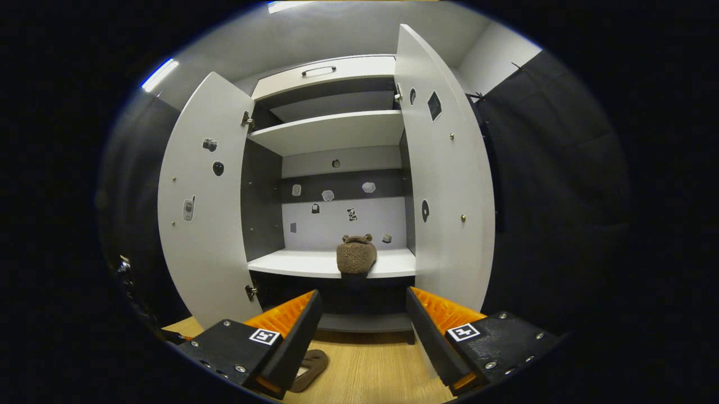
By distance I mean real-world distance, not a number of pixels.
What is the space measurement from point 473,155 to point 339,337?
66.4 centimetres

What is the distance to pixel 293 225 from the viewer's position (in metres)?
0.707

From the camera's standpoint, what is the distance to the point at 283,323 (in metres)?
0.087

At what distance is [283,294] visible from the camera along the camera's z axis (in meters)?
0.542

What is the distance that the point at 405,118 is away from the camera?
0.362 m

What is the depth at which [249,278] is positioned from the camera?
0.397 m

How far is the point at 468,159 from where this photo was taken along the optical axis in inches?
5.20

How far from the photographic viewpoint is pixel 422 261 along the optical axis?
12.54 inches

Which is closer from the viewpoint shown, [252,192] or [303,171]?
[252,192]

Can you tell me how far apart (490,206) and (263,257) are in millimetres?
606

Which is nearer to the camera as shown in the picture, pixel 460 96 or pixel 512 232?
pixel 460 96

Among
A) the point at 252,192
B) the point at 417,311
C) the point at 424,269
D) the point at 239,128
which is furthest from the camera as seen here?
the point at 252,192

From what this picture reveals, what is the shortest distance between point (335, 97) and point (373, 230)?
582 mm

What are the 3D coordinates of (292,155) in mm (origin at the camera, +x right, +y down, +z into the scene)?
(-293, -251, 714)

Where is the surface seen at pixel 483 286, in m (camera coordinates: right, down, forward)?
(0.110, 0.081, 0.114)

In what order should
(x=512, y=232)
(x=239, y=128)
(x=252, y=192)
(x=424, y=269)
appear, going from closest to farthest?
(x=424, y=269) < (x=239, y=128) < (x=252, y=192) < (x=512, y=232)

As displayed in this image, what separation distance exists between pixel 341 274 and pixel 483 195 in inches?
13.42

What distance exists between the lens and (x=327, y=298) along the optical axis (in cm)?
55.1

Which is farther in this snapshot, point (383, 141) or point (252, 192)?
point (383, 141)

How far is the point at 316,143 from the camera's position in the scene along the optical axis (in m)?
0.620

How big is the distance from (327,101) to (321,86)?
0.103 meters

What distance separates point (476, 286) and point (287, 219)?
2.359 feet

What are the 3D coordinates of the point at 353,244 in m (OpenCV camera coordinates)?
(-0.014, 0.090, 0.357)
